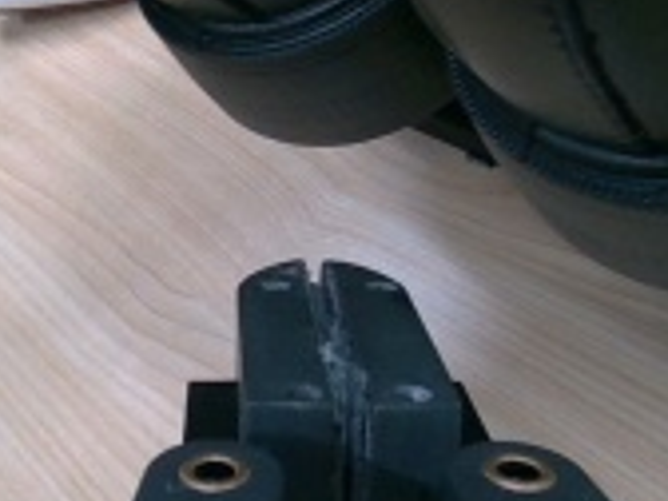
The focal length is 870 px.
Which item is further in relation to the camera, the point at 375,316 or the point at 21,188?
the point at 21,188

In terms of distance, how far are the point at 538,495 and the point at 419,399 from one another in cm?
1.5

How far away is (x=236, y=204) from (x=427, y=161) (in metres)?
0.07

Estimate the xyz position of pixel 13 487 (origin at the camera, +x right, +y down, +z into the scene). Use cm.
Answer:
(-10.6, 7.9, 27.4)

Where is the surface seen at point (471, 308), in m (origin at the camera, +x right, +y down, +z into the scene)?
(0.040, 0.017, 0.263)

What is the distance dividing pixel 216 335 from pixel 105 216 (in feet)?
0.28

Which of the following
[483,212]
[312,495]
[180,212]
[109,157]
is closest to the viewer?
[312,495]

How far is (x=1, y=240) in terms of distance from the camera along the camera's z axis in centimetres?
35.2

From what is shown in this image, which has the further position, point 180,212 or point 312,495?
point 180,212

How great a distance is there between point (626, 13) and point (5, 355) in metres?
0.27

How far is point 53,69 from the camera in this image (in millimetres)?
415

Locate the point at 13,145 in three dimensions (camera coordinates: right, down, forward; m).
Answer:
(-0.148, -0.049, 0.389)

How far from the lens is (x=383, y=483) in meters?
0.08

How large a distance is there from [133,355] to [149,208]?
0.07 meters

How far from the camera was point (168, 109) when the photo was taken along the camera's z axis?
0.37 m

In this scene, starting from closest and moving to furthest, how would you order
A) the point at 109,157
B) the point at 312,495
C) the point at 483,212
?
the point at 312,495
the point at 483,212
the point at 109,157

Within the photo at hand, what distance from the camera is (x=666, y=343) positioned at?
0.782 ft

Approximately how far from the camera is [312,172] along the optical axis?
0.32 m

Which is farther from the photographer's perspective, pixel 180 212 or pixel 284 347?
pixel 180 212

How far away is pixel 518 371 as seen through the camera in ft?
0.81

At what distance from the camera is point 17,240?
34.8cm

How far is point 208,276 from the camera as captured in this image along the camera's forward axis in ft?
0.99

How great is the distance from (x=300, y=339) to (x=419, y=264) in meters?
0.19
